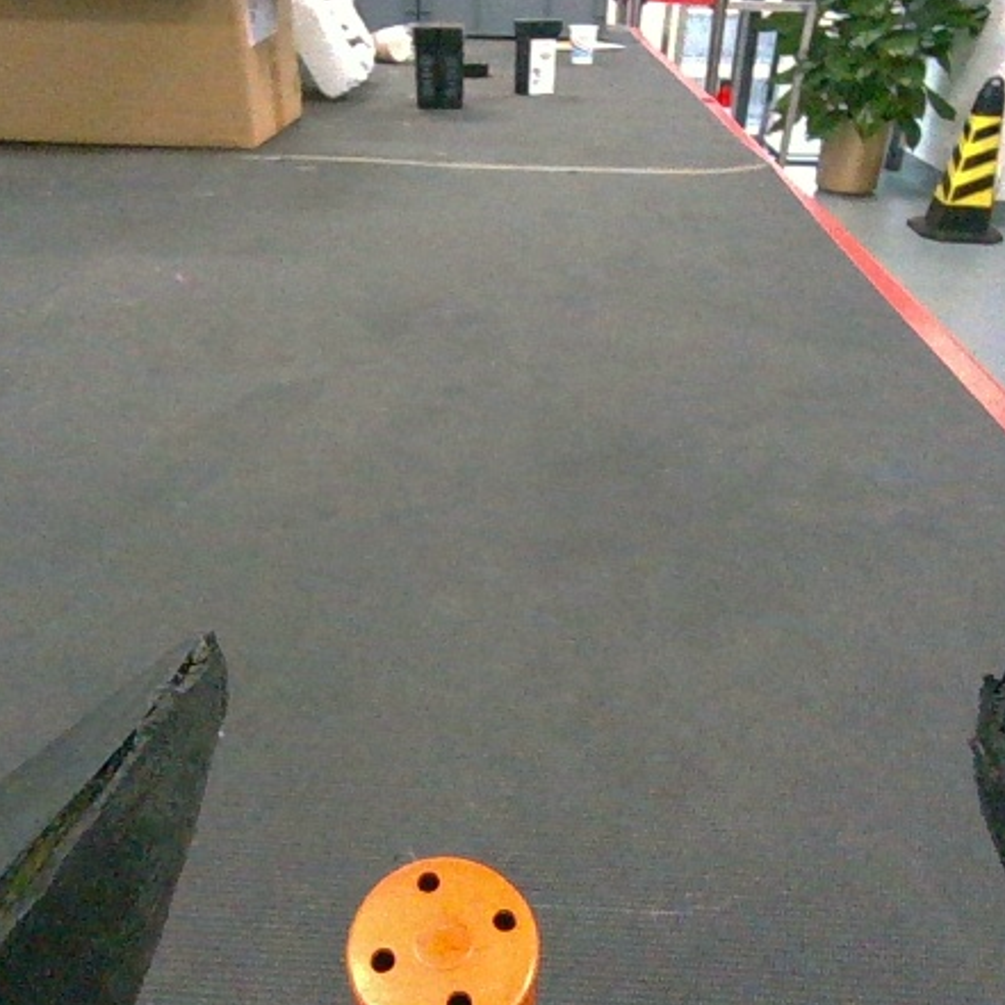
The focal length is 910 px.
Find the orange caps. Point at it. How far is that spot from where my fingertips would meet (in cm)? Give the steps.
Where the fingertips would meet: at (557, 688), depth: about 10.1 cm
Orange caps: at (443, 937), depth: about 22.0 cm
Ahead = object depth - fingertip depth = 22.0 - 10.1 = 11.9 cm
Right of the fingertips: about -1.7 cm
Down from the fingertips: about 8.8 cm
Straight-line distance = sqrt(ahead^2 + right^2 + down^2) = sqrt(11.9^2 + (-1.7)^2 + 8.8^2) = 14.9 cm
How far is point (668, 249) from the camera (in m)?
0.965
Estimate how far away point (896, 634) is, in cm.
43.7
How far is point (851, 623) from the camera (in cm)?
44.4
